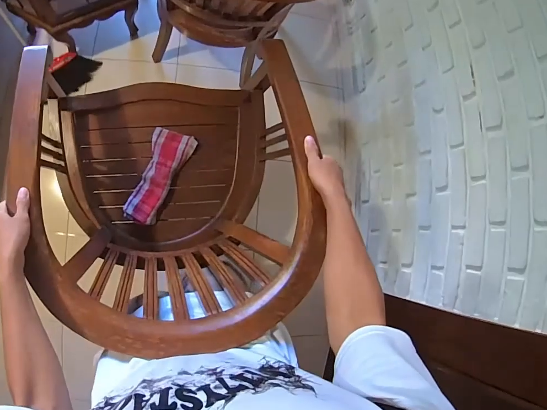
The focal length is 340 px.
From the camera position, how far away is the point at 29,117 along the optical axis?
480 mm

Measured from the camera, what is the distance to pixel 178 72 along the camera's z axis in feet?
4.25

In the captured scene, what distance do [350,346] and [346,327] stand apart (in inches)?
2.32

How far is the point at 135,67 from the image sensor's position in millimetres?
1254

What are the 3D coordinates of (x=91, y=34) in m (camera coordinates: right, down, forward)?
(-0.771, -0.766, 1.202)

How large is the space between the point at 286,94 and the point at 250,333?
0.46 metres

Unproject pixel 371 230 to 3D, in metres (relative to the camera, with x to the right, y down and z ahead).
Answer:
(0.398, 0.104, 1.318)

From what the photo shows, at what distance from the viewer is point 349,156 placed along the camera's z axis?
4.901ft

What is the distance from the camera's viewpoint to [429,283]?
3.256 feet

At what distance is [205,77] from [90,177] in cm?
73.9

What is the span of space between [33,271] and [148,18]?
1271mm

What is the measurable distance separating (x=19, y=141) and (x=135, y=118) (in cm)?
38.8

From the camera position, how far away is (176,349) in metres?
0.48

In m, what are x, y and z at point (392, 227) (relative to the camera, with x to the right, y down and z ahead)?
(0.445, 0.089, 1.200)

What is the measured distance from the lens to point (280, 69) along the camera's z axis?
0.69 m

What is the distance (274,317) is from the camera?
541 millimetres

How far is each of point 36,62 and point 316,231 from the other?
62.9cm

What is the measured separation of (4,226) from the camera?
389mm
